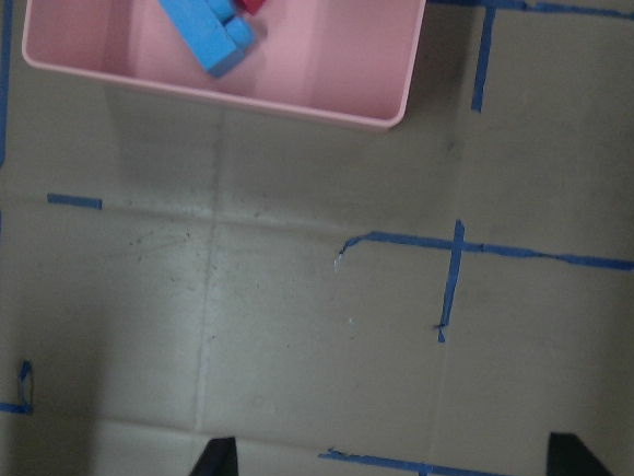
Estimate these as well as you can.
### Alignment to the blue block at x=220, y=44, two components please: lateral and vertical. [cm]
13.5 left, 22.4 up

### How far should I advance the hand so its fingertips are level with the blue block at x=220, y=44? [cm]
33.5

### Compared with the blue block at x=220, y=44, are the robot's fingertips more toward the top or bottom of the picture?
bottom

